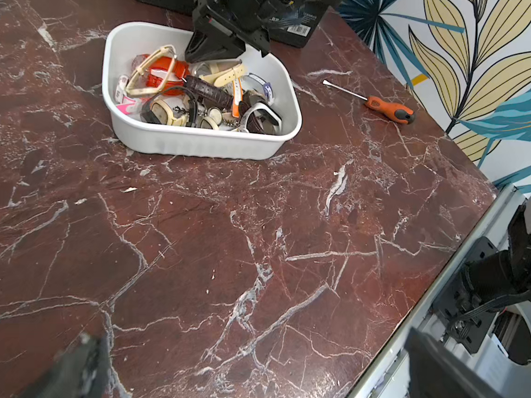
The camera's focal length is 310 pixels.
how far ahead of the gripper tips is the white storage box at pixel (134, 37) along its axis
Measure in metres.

0.359

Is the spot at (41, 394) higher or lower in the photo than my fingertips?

lower

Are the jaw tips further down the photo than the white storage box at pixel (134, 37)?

yes

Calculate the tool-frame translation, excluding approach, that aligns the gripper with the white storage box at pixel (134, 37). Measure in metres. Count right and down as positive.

-0.153, -0.051

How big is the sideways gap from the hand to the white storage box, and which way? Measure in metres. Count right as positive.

-0.153

